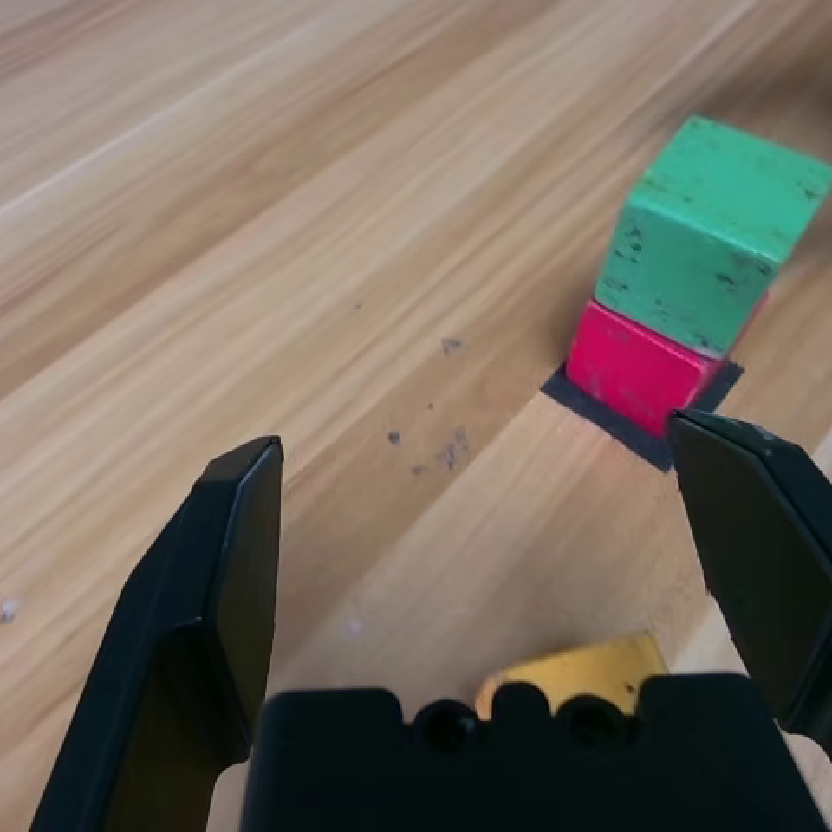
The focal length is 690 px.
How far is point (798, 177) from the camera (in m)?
0.17
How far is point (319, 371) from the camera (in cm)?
23.9
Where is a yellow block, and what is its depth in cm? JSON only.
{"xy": [612, 668], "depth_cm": 14.8}
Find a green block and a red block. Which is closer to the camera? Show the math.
Green block: pixel (713, 221), depth: about 16.1 cm
Red block: pixel (647, 377), depth: about 20.5 cm
Comparison: 16.1 < 20.5
Closer: green block
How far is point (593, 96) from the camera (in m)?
0.32
